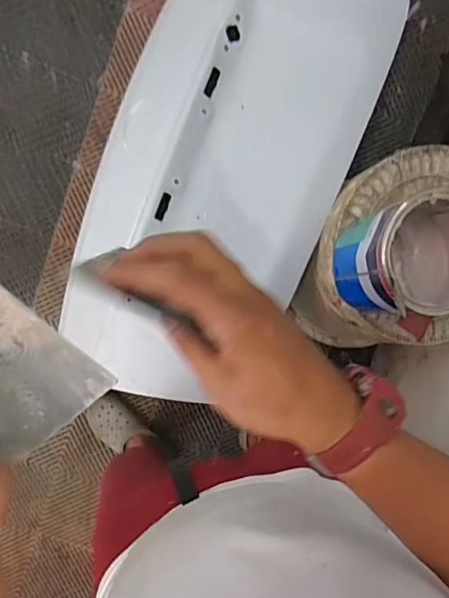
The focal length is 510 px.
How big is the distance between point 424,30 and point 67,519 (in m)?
1.60

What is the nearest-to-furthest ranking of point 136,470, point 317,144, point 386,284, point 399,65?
point 386,284
point 136,470
point 317,144
point 399,65

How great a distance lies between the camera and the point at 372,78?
95.5cm

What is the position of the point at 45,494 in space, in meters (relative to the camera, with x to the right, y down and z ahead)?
(-0.512, 0.562, 1.397)

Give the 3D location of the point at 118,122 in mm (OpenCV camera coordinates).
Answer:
(-189, -307, 999)

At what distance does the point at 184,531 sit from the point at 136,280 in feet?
0.77

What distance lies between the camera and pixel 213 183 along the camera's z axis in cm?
97.4

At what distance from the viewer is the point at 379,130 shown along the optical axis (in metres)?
1.40

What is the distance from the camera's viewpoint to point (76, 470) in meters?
1.40

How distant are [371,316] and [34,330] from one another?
67.3cm

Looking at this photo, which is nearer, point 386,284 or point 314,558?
point 314,558

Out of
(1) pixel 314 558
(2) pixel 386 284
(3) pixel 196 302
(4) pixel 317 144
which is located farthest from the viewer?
(4) pixel 317 144

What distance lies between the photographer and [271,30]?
98.8 centimetres

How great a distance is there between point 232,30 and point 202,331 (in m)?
0.84

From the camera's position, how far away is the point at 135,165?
3.220 feet

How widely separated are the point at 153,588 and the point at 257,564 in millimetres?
79

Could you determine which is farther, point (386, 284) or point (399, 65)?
point (399, 65)

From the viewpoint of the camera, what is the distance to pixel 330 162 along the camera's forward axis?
93.8 centimetres

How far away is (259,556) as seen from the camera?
1.121 ft

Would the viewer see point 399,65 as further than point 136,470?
Yes

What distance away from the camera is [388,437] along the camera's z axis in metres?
0.32

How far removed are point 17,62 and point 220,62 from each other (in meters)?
0.70

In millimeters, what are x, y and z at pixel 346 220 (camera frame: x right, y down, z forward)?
(205, -125, 885)
